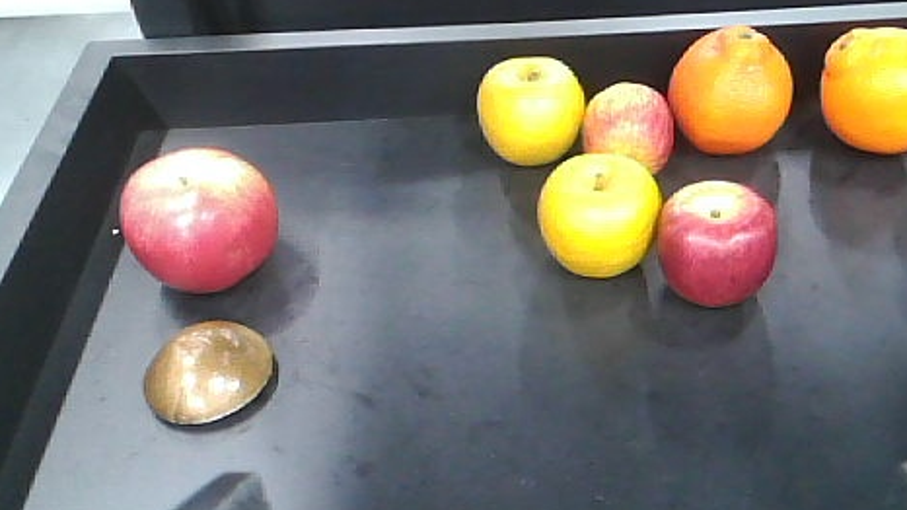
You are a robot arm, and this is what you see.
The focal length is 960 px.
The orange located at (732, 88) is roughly 9.2cm across.
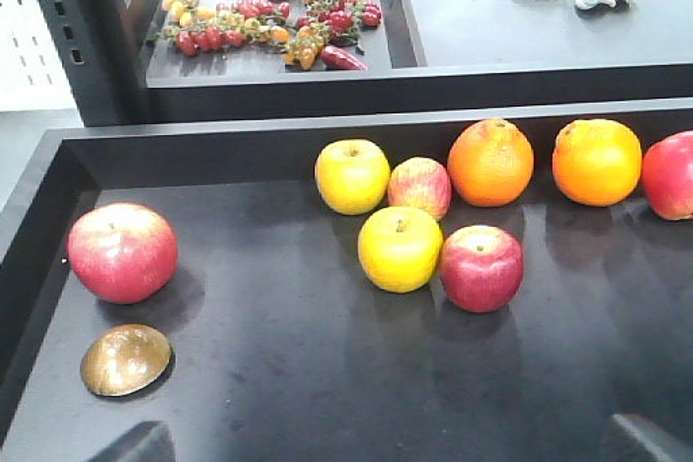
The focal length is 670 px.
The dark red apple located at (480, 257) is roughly 7.5cm across.
